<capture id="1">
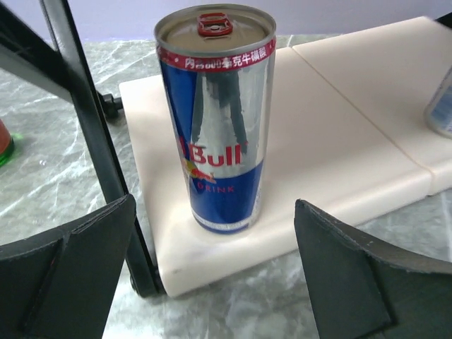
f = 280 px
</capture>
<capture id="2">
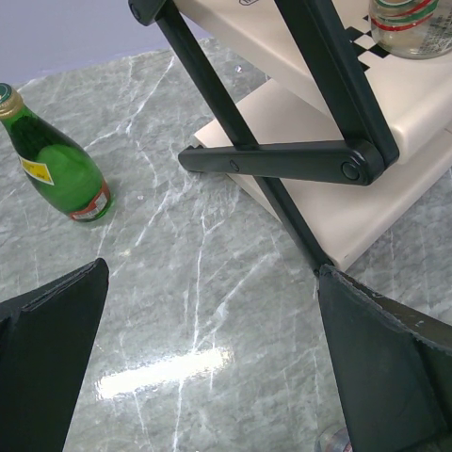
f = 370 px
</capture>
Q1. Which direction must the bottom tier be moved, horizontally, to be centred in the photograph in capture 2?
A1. Left.

